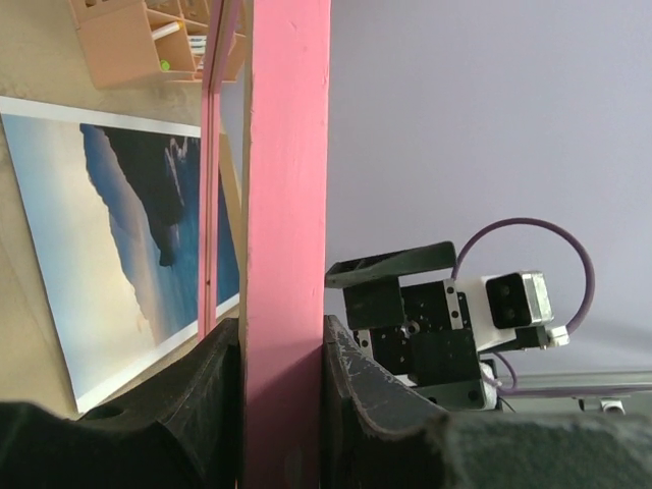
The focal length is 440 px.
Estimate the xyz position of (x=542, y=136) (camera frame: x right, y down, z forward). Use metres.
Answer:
(0.360, -0.180, 0.744)

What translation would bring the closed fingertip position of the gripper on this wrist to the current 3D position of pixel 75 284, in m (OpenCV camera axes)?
(-0.232, 0.013, 0.269)

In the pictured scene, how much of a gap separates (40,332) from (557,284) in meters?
0.82

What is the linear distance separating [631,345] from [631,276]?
0.15 m

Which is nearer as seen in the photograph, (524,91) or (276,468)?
(276,468)

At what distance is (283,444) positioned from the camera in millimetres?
106

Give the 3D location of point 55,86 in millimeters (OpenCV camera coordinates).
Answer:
(-273, -159, 426)

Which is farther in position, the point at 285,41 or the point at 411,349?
the point at 411,349

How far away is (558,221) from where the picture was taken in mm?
789

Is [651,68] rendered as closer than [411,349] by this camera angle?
No

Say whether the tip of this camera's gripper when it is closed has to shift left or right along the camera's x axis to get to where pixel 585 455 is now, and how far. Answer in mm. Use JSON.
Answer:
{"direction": "right", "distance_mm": 33}

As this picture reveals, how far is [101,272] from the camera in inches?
17.71

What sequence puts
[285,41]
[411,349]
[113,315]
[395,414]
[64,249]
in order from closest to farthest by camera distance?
[395,414], [285,41], [411,349], [64,249], [113,315]

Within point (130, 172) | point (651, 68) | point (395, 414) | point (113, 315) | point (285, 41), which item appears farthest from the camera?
point (651, 68)

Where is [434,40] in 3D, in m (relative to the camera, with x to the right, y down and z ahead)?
(0.175, -0.332, 0.719)

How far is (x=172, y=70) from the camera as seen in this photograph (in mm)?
523

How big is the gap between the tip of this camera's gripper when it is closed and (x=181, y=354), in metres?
0.48

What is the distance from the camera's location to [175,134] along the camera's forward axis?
62.5cm

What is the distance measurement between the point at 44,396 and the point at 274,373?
1.219 feet

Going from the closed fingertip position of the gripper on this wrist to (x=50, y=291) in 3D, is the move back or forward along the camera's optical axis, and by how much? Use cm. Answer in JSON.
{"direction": "forward", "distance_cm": 24.0}

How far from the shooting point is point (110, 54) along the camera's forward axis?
0.47 metres

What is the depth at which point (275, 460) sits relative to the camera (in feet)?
0.35

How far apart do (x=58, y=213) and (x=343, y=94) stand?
1.715 feet

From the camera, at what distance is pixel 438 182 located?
803 mm

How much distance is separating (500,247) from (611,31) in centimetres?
37.3

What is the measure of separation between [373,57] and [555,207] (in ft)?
1.34

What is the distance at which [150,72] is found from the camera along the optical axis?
46.4 centimetres
